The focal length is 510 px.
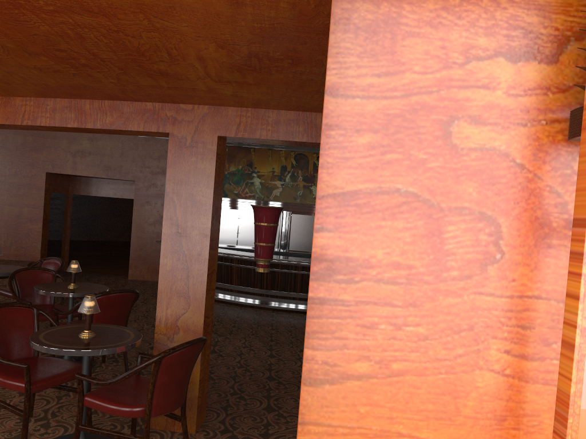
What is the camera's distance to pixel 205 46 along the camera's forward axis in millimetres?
2165

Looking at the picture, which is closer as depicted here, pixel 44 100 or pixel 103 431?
pixel 103 431

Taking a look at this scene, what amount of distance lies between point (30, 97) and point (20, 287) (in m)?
2.15

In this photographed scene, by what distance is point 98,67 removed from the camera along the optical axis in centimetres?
266

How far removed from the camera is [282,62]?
2.31 meters

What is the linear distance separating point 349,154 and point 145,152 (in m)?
12.3

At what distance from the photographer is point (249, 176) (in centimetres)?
1291

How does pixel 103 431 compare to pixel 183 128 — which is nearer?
pixel 103 431

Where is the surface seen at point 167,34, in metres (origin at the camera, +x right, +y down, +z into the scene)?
(-0.50, -0.78, 2.04)

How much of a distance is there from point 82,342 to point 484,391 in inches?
102

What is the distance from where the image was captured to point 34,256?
1160cm

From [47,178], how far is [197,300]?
32.0ft

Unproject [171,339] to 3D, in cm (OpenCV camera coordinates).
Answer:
(-84, 78, 349)

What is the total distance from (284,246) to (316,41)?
1107 centimetres

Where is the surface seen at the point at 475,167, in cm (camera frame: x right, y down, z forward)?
(33, -11, 93)

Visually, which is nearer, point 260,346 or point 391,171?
point 391,171

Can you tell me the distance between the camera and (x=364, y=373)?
0.94 meters

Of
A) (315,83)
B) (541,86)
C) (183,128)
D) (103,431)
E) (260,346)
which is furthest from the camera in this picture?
(260,346)

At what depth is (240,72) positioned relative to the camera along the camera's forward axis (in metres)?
2.53

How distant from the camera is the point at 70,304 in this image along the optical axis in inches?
185

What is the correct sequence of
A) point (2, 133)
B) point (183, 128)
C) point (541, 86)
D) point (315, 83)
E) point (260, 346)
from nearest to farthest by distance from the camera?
point (541, 86) → point (315, 83) → point (183, 128) → point (260, 346) → point (2, 133)

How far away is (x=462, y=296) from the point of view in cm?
94

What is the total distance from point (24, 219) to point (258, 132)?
10.0 meters
